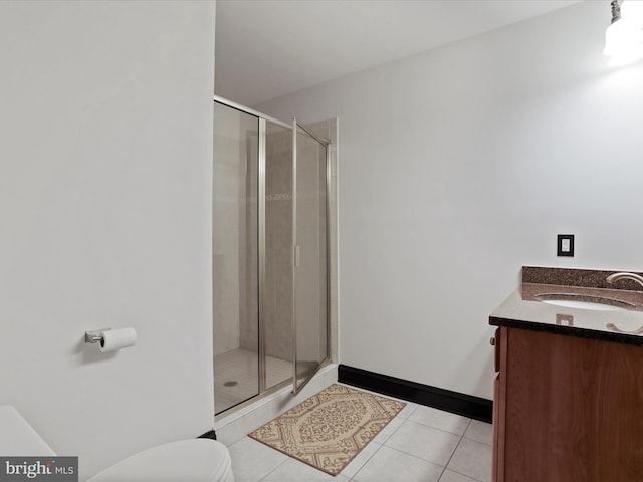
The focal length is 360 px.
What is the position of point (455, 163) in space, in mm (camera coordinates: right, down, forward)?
(861, -500, 2320)

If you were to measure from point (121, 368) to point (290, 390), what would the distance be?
1287mm

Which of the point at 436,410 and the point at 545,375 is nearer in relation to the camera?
the point at 545,375

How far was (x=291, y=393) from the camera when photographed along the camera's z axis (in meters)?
2.35

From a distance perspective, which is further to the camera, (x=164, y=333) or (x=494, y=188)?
(x=494, y=188)

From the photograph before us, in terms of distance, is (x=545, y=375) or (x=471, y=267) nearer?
(x=545, y=375)

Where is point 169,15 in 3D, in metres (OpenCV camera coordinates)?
(-0.63, -0.93, 1.49)

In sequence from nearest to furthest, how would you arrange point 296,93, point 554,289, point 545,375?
point 545,375, point 554,289, point 296,93

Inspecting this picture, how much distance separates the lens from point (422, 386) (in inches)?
96.5

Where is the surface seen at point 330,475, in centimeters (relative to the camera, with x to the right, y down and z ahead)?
(4, 112, 172)

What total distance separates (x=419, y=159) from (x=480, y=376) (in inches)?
56.9

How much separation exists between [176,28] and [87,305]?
116 cm

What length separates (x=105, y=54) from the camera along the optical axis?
129 centimetres

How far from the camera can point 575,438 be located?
1.13 metres

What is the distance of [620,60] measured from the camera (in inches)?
68.9

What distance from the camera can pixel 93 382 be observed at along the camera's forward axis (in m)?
1.24

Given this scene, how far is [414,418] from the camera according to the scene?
225 centimetres

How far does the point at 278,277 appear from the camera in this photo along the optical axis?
2443 millimetres

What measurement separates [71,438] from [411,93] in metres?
2.55

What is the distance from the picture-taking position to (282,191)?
96.1 inches

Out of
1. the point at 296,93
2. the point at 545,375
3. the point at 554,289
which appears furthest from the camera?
the point at 296,93

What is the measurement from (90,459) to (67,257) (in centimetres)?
69

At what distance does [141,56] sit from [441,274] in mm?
2012
